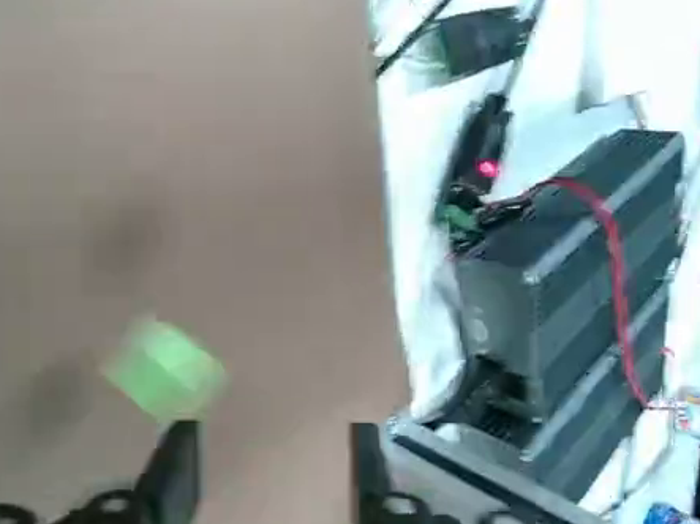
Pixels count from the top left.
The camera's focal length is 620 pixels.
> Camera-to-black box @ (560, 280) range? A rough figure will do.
15 inches.
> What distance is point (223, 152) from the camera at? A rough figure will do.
10 inches.
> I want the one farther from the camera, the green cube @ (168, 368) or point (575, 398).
Point (575, 398).
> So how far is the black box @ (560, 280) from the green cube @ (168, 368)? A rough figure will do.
11 inches.
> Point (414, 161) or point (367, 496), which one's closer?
Point (367, 496).
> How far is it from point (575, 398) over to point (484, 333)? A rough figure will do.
4 inches.
